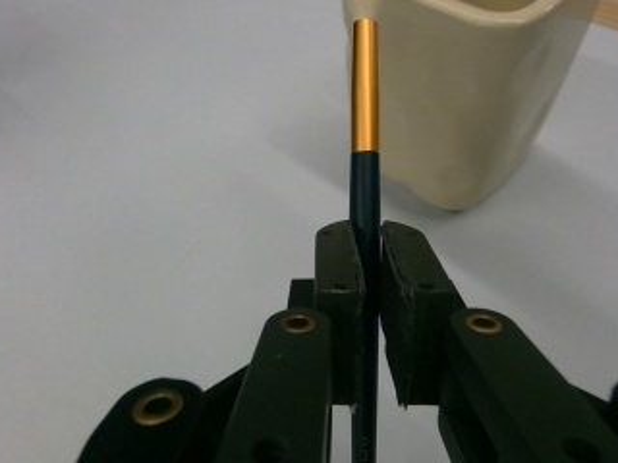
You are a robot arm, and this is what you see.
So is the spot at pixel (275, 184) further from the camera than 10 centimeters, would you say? Yes
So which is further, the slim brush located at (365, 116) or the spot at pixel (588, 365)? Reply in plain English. Between the slim brush located at (365, 116) and the spot at pixel (588, 365), the greater distance from the camera belongs to the spot at pixel (588, 365).
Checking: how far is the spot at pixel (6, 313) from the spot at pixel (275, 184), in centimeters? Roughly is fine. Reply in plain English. The Euclidean distance from the spot at pixel (6, 313) to the spot at pixel (275, 184) measures 15 centimeters.
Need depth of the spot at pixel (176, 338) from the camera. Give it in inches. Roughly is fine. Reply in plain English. The range from the camera to the spot at pixel (176, 338) is 8 inches.
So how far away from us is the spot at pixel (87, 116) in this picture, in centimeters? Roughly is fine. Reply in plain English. The estimated depth of the spot at pixel (87, 116) from the camera is 30 centimeters.
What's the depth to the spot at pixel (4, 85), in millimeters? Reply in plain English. The range from the camera to the spot at pixel (4, 85) is 330 millimeters.
